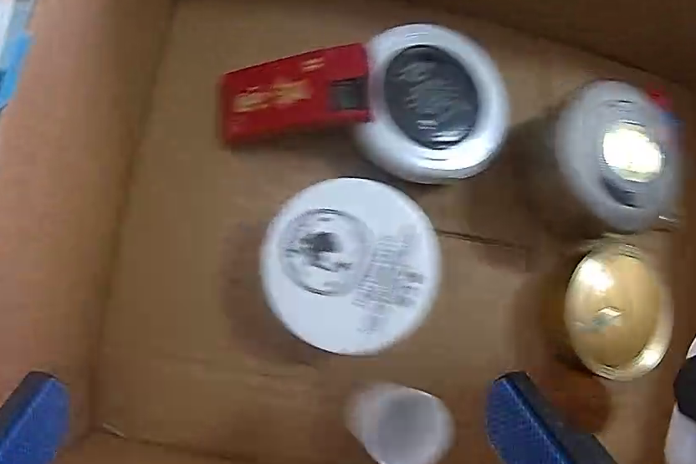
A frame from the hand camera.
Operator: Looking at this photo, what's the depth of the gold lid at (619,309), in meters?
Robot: approximately 0.195 m
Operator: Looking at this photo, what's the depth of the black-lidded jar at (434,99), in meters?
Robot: approximately 0.211 m
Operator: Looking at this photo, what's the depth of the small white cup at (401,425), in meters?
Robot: approximately 0.180 m
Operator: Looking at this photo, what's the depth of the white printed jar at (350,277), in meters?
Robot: approximately 0.190 m
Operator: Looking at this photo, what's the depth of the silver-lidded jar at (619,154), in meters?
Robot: approximately 0.177 m
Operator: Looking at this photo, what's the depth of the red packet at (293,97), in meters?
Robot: approximately 0.212 m
